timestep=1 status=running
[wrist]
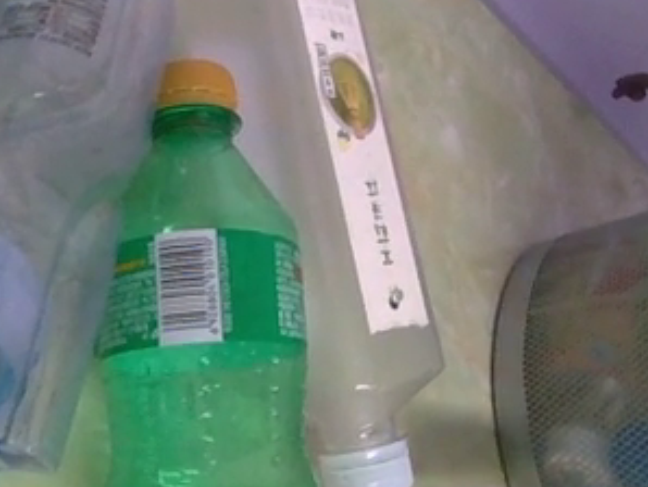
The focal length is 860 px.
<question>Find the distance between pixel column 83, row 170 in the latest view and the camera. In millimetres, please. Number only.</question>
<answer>211</answer>
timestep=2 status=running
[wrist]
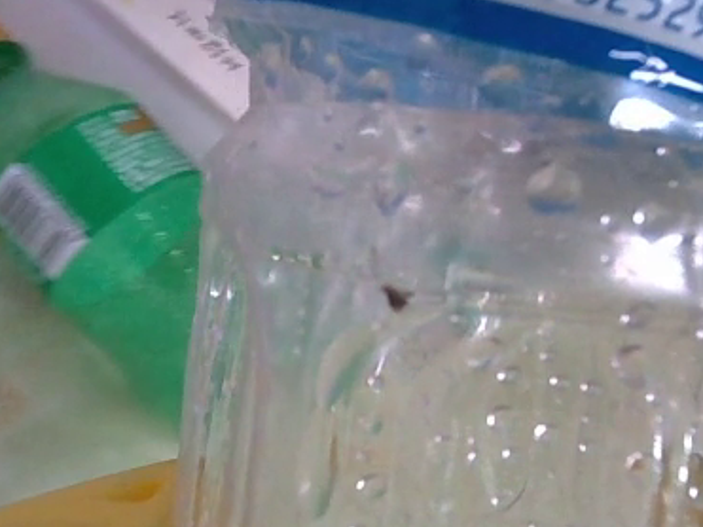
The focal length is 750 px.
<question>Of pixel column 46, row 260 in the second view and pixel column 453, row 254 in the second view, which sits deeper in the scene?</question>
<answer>pixel column 46, row 260 in the second view</answer>
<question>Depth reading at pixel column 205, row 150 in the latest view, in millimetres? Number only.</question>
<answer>251</answer>
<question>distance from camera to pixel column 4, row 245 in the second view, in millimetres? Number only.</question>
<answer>224</answer>
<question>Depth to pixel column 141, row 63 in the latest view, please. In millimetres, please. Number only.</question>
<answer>250</answer>
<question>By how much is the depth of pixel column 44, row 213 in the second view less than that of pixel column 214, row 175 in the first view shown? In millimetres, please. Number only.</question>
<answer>35</answer>
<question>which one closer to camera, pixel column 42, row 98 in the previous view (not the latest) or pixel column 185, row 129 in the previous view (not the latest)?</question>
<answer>pixel column 42, row 98 in the previous view (not the latest)</answer>
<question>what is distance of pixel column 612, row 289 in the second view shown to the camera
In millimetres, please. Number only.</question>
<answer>59</answer>
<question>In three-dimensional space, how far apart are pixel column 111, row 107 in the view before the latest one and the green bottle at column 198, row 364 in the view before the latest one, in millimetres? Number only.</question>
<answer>72</answer>
